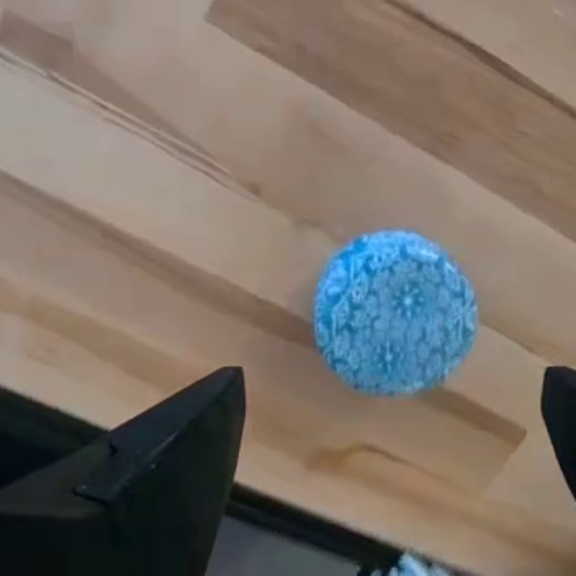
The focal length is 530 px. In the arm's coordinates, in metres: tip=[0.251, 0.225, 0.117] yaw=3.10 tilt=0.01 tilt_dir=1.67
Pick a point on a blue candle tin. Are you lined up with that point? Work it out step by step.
Blue candle tin: pixel (395, 311)
Spot straight below the gripper: (381, 251)
Gap right in the picture ≈ 0.005 m
Gap up in the picture ≈ -0.023 m
Picture right, in the arm's axes = (cos(yaw), sin(yaw)) = (cos(3.10), sin(3.10)) = (-0.999, 0.042)
Picture up, in the arm's axes = (-sin(yaw), cos(yaw)) = (-0.042, -0.999)
Move = gap right * picture right + gap up * picture up = 0.005 * (-0.999, 0.042) + (-0.023) * (-0.042, -0.999) = (-0.004, 0.023) m
Target = tip + move = (0.251, 0.225) + (-0.004, 0.023) = (0.247, 0.248) m
Length of the move = sqrt((-0.004)^2 + 0.023^2) = 0.023 m
Lined up (within 0.02 m)? 0.023 >= 0.02, so no
